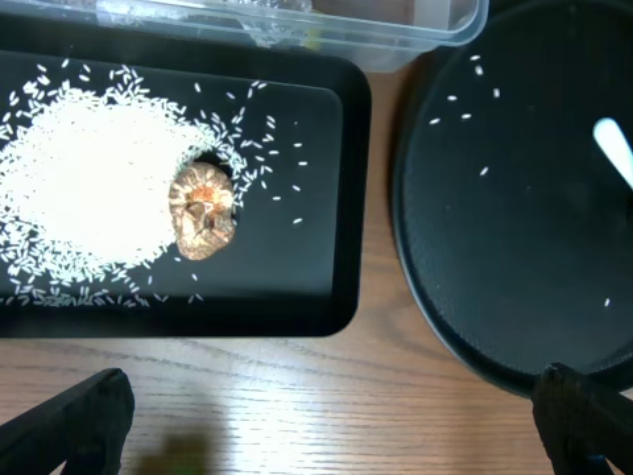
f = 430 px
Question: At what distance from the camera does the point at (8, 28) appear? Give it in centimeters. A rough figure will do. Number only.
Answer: 26

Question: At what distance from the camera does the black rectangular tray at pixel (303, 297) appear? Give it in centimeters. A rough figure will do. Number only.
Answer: 33

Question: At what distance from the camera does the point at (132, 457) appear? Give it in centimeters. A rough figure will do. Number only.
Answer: 32

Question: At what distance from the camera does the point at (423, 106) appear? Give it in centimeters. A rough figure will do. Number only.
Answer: 33

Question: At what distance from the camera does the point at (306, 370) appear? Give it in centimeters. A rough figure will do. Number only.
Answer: 33

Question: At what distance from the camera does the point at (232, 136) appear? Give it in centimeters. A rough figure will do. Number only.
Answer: 31

